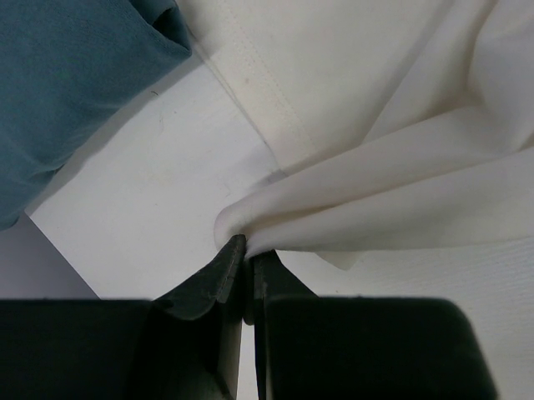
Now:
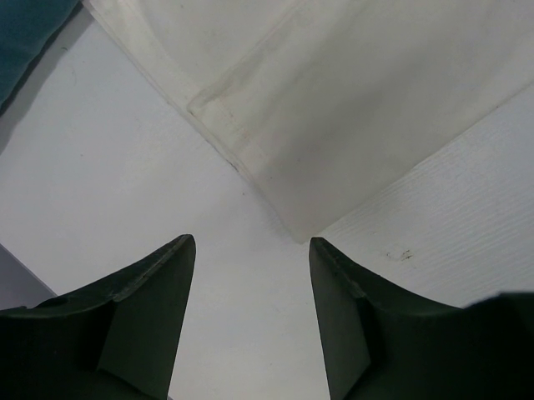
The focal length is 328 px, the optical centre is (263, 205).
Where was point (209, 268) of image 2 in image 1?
hidden
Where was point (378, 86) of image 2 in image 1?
out of view
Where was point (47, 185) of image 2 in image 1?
[115, 220]
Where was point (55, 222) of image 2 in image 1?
[119, 254]
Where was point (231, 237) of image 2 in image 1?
hidden
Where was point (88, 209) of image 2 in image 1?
[155, 253]
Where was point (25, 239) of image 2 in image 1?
[87, 259]
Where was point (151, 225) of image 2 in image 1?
hidden
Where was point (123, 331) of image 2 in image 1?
on the gripper
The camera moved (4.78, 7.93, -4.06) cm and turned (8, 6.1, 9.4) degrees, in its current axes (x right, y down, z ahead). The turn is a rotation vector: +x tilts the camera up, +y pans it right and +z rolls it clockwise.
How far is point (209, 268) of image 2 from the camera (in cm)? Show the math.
Match in image 1: hidden, so can't triangulate
Depth by eye ≈ 26.3 cm
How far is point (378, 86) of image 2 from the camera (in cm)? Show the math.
Match in image 1: out of view, so can't triangulate
Depth by eye ≈ 18.4 cm
